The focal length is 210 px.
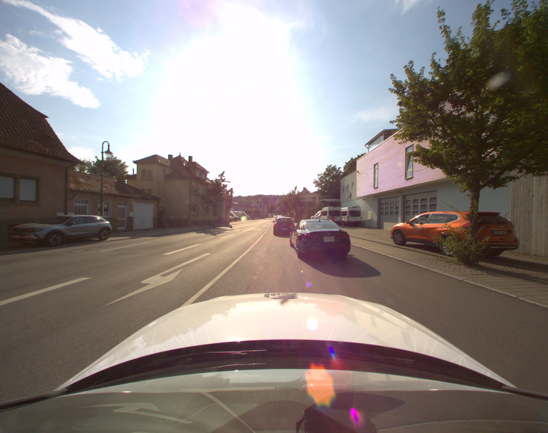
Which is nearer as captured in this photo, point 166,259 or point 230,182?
point 166,259

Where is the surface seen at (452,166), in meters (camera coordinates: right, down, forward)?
(5.76, -1.58, 6.78)

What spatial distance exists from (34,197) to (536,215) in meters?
24.5

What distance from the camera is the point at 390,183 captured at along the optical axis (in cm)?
1989

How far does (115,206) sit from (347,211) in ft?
83.5

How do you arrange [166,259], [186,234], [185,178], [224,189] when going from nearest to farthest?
[166,259]
[186,234]
[185,178]
[224,189]

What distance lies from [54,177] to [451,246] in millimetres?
20841

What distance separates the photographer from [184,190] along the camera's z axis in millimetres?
27603

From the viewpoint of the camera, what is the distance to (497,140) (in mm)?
5283

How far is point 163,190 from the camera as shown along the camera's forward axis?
27662mm

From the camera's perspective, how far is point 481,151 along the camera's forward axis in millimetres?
6328

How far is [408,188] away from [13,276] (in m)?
23.2

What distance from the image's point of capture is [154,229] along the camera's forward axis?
21.0 m

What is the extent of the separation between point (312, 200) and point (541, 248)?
139 feet

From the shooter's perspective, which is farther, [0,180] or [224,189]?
[224,189]

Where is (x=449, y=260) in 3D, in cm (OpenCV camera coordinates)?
(538, 140, 641)

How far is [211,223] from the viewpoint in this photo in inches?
1340

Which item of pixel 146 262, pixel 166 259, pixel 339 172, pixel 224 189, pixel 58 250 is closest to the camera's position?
pixel 146 262

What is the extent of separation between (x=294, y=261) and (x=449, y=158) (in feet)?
18.5

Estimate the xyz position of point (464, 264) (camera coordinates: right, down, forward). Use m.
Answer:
(5.38, 1.41, 5.91)

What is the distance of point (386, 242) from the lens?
11.0m

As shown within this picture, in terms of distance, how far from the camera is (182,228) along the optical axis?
23874 millimetres

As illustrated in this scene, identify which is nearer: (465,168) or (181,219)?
(465,168)
